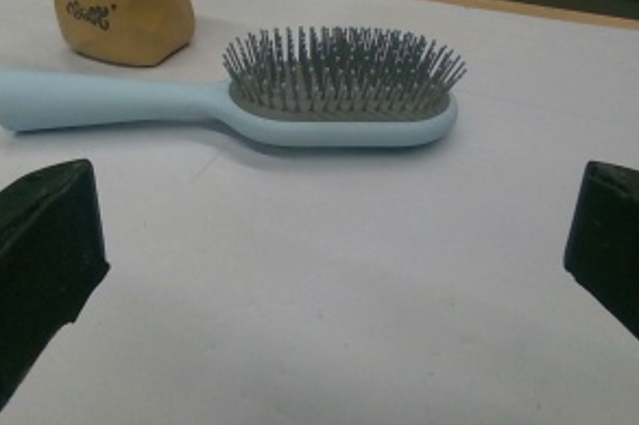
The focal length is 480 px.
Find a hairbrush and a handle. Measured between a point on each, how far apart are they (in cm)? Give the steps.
Hairbrush: pixel (341, 86), depth ≈ 21.2 cm
Handle: pixel (42, 101), depth ≈ 22.0 cm
Gap in the image plane ≈ 13.8 cm
Depth gap = 22.0 - 21.2 = 0.8 cm
Total distance = √(gap in the image plane² + depth gap²) = √(13.8² + 0.8²) = 13.8 cm
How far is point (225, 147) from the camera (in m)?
0.227
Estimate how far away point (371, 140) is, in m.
0.215
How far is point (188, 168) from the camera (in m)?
0.213
